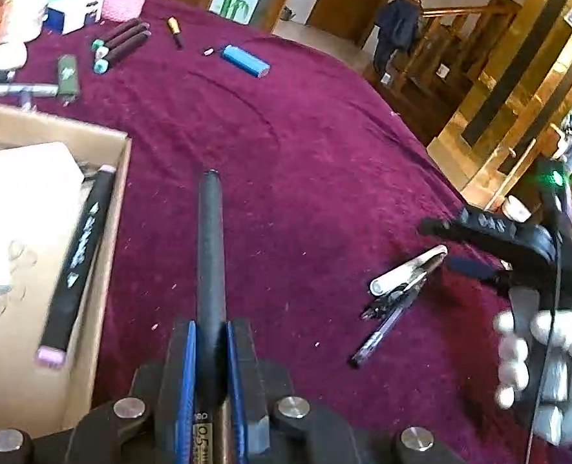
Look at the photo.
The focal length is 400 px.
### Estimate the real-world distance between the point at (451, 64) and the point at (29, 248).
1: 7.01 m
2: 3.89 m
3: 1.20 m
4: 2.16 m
2

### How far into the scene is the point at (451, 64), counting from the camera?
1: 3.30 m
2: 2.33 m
1

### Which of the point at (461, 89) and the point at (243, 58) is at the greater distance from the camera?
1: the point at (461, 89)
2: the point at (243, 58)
1

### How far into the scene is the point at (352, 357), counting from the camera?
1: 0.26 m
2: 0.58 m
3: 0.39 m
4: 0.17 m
1

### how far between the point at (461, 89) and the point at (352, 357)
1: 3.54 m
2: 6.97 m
1

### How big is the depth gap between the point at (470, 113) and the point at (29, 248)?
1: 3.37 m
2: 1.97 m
2

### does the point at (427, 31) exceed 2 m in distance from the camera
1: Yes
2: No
1

